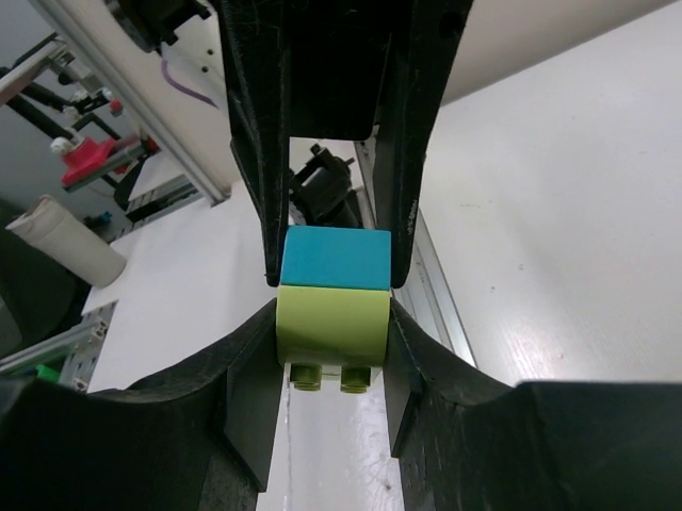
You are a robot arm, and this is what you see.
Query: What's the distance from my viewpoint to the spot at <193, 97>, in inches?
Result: 28.4
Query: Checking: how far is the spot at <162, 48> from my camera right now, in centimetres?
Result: 44.0
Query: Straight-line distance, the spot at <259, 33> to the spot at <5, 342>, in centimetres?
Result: 212.8
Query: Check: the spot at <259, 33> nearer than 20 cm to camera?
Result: yes
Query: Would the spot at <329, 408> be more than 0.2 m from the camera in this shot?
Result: yes
